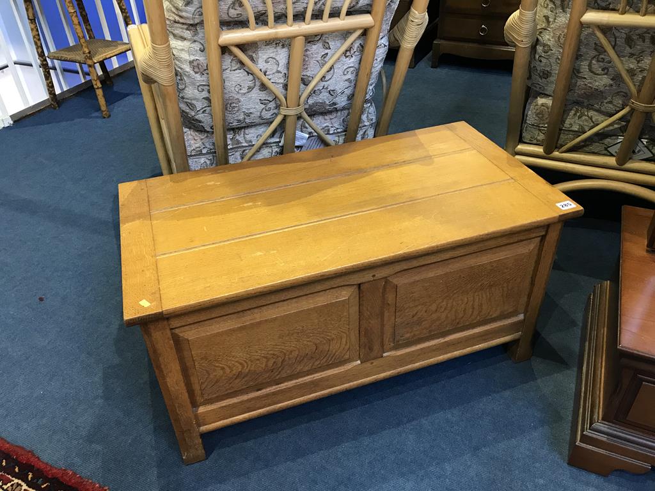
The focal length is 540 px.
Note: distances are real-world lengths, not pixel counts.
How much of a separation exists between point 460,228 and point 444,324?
0.27 meters

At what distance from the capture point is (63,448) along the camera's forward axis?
1.28m

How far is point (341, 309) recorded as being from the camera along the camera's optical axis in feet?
3.75

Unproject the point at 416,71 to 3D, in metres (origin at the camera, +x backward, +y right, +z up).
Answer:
(-3.13, 0.51, 1.00)

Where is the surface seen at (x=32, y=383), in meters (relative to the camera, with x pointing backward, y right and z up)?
(-1.44, -0.79, -0.37)

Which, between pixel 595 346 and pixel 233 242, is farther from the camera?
pixel 595 346

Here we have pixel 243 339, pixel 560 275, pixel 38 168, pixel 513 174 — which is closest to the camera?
pixel 243 339

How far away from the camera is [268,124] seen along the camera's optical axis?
150 cm

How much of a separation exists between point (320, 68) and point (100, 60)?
5.51ft

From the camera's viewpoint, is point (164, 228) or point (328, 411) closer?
point (164, 228)

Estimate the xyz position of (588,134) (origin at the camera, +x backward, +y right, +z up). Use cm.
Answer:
(-154, 74, 32)

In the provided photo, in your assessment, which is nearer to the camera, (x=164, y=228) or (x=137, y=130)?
(x=164, y=228)

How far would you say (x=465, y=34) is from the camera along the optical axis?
298 cm

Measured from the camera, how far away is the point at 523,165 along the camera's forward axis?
4.38 feet

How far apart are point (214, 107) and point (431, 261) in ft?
2.13

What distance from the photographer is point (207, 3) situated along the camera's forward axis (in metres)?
1.13

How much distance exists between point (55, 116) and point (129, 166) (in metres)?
0.75

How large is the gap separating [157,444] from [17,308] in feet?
2.36

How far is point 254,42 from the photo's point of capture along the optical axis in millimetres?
1277

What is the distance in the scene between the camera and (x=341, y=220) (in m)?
1.16

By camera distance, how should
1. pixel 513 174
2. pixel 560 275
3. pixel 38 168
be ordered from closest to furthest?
pixel 513 174
pixel 560 275
pixel 38 168

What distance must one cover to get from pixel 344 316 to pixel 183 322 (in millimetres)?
338

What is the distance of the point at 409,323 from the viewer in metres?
1.24
